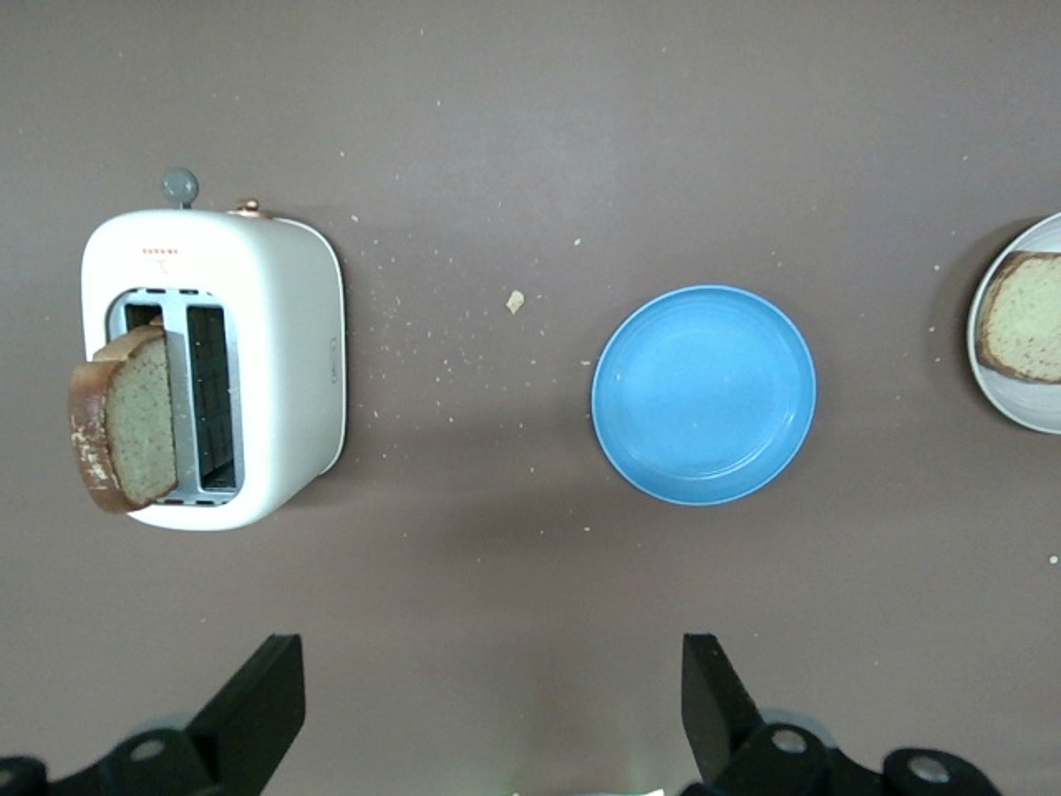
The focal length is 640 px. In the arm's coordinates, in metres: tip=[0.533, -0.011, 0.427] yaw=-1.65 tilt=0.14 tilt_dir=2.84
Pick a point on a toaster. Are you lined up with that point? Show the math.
Toaster: at (241, 282)
Going straight down, the gripper lands at: (539, 365)
Offset right in the image ≈ -0.188 m
Offset up in the image ≈ 0.085 m
Image right, in the arm's axes = (cos(yaw), sin(yaw)) = (cos(-1.65), sin(-1.65)) = (-0.079, -0.997)
Image up, in the arm's axes = (-sin(yaw), cos(yaw)) = (0.997, -0.079)
Move = offset right · image right + offset up · image up = -0.188 · (-0.079, -0.997) + 0.085 · (0.997, -0.079) = (0.100, 0.181) m
Goal = tip + move = (0.533, -0.011) + (0.100, 0.181) = (0.633, 0.170) m
Distance to move = √(0.100² + 0.181²) = 0.207 m
Lined up (within 0.02 m)? 0.207 ≥ 0.02, so no
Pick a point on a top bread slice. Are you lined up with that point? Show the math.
Top bread slice: at (120, 405)
Going straight down, the gripper lands at: (539, 365)
Offset right in the image ≈ -0.243 m
Offset up in the image ≈ 0.018 m (measured parallel to the ground, though from here the point appears below the landing spot)
Image right, in the arm's axes = (cos(yaw), sin(yaw)) = (cos(-1.65), sin(-1.65)) = (-0.079, -0.997)
Image up, in the arm's axes = (-sin(yaw), cos(yaw)) = (0.997, -0.079)
Move = offset right · image right + offset up · image up = -0.243 · (-0.079, -0.997) + 0.018 · (0.997, -0.079) = (0.037, 0.241) m
Goal = tip + move = (0.533, -0.011) + (0.037, 0.241) = (0.570, 0.230) m
Distance to move = √(0.037² + 0.241²) = 0.244 m
Lined up (within 0.02 m)? 0.244 ≥ 0.02, so no
